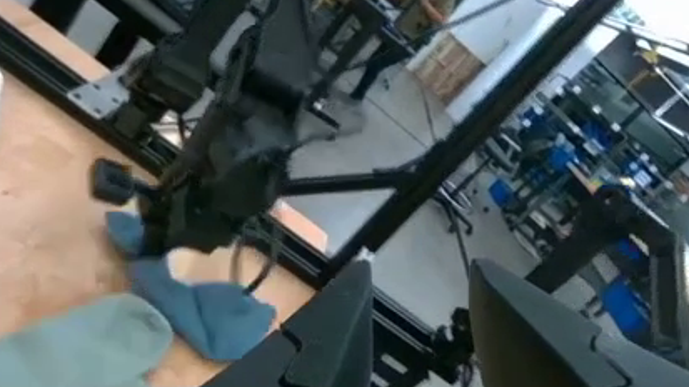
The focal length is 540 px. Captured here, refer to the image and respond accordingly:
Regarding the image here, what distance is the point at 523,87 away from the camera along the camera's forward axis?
69.0 centimetres

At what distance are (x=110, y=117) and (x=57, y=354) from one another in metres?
0.389

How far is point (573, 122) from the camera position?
530.1 cm

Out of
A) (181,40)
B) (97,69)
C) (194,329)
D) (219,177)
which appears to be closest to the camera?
(219,177)

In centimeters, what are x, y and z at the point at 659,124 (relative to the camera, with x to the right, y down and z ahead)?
(307.9, -67.7, 509.8)

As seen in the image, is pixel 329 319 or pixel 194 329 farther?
pixel 194 329

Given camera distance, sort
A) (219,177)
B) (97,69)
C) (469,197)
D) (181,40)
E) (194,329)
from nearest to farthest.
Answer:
(219,177), (194,329), (181,40), (97,69), (469,197)

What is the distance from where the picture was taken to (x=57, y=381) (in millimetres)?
453

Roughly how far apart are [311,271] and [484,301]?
0.759 m

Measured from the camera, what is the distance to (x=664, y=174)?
516.6 centimetres

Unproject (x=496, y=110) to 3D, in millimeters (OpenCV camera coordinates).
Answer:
(202, -110, 706)

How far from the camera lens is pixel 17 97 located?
27.34 inches

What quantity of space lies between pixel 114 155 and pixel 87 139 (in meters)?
0.039

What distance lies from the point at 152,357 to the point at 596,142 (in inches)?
217.69

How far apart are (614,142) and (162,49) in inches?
212.90

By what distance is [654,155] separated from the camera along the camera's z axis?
5.175 metres

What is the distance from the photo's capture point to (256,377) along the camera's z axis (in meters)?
0.062

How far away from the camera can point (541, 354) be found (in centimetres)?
7.0

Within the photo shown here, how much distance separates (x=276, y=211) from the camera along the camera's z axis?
91.8 cm

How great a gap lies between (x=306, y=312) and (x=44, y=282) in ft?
1.735

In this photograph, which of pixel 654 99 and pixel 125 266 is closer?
pixel 125 266

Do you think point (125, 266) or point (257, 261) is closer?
point (125, 266)

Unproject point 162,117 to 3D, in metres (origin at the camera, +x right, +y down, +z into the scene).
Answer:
(-0.259, -0.109, 0.779)
